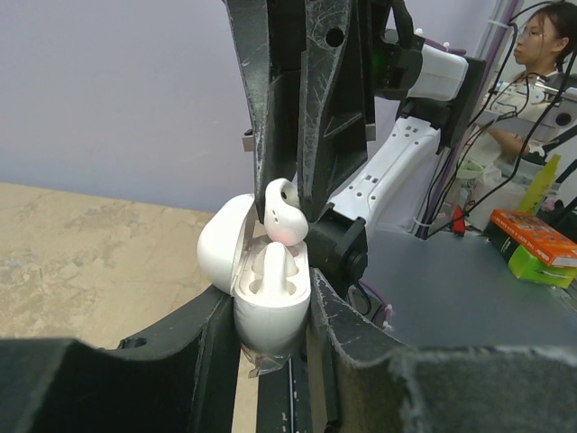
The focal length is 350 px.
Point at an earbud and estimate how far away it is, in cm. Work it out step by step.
Position in the image: (285, 221)
Endpoints: (272, 182), (292, 245)
Size in pixels = √((292 - 272)² + (245 - 182)²) = 66 px
Actual size ≈ 2.5 cm
Distance from the camera = focal length × actual size / size in pixels = 350 × 2.5 / 66 = 13.3 cm
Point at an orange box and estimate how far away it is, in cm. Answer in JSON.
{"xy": [554, 248], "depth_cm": 64.4}
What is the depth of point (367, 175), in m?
0.466
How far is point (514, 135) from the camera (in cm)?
70.2
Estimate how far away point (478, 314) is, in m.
0.562
